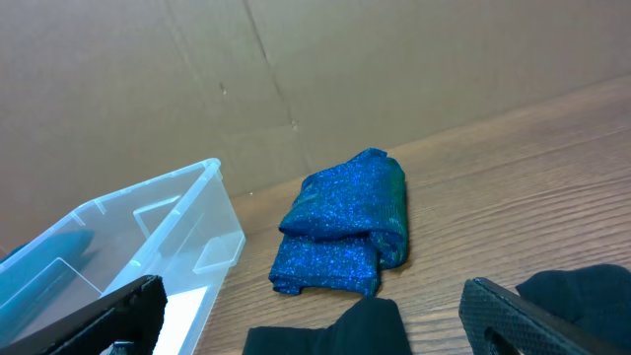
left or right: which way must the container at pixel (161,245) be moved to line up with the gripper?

right

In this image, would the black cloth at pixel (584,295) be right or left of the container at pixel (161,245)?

right

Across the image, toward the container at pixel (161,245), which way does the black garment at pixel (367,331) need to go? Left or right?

left

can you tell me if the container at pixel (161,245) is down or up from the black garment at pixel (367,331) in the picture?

up

